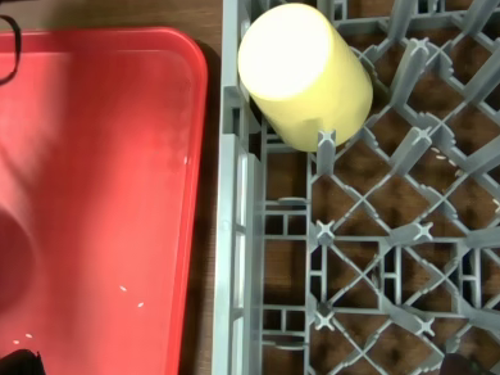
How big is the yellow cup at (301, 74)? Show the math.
Actual span ≈ 10.0 cm
Edges: (258, 17), (349, 137)
Span in pixels = √((349 − 258)² + (137 − 17)²) = 151 px
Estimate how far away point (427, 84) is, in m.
0.31
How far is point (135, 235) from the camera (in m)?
0.35
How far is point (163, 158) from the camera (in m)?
0.36
